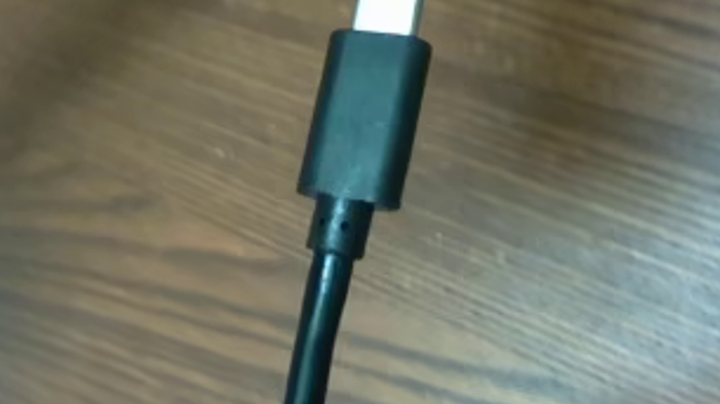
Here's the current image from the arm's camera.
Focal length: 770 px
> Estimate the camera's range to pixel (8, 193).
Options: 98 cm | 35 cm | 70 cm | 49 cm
35 cm
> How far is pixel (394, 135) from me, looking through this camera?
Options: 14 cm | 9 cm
9 cm
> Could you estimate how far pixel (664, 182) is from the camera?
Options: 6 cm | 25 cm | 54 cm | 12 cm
25 cm
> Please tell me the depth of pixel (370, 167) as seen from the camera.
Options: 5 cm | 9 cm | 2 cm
9 cm
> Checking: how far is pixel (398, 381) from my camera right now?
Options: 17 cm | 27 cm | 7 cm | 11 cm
27 cm
